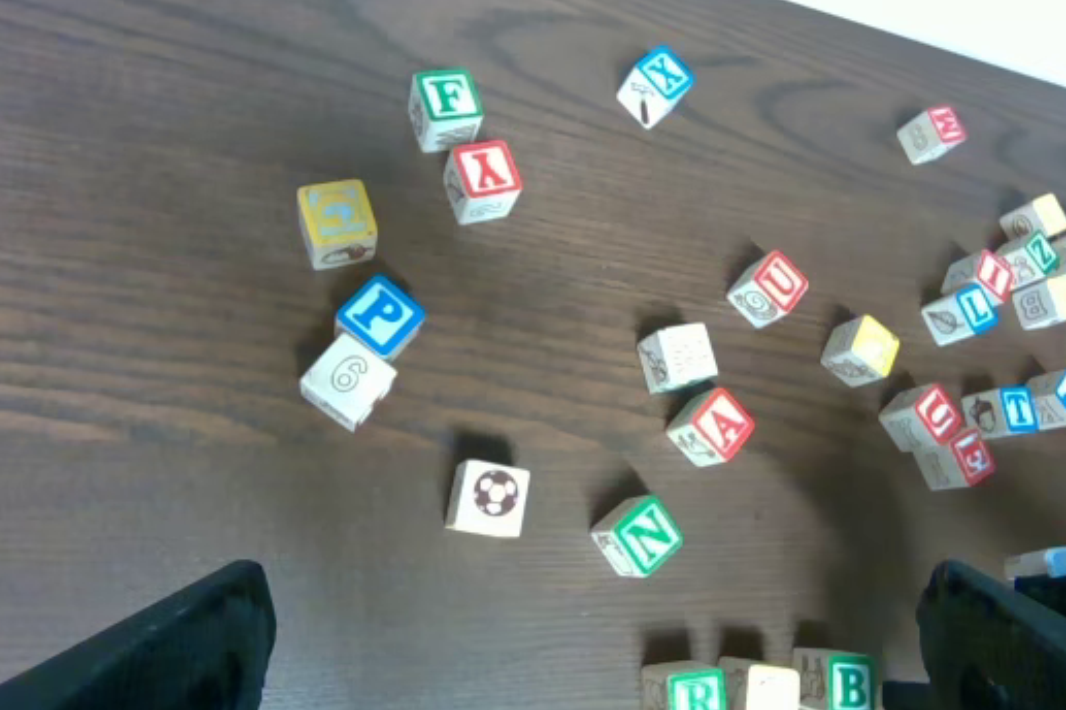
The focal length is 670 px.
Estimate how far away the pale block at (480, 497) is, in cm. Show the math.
Actual span ≈ 3.3 cm
Edges: (453, 492), (524, 506)
Span in pixels = sqrt((524 - 453)^2 + (506 - 492)^2) = 72 px
Depth = focal length * actual span / span in pixels = 670 * 3.3 / 72 = 30.7 cm
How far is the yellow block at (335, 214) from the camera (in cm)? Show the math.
Actual span ≈ 3.0 cm
Edges: (303, 219), (370, 209)
Span in pixels = sqrt((370 - 303)^2 + (219 - 209)^2) = 68 px
Depth = focal length * actual span / span in pixels = 670 * 3.0 / 68 = 29.6 cm
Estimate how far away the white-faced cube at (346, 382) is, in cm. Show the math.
Actual span ≈ 3.2 cm
Edges: (324, 410), (371, 352)
Span in pixels = sqrt((371 - 324)^2 + (410 - 352)^2) = 75 px
Depth = focal length * actual span / span in pixels = 670 * 3.2 / 75 = 28.6 cm
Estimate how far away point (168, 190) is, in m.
0.317
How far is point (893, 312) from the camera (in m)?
0.468
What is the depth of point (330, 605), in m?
0.296
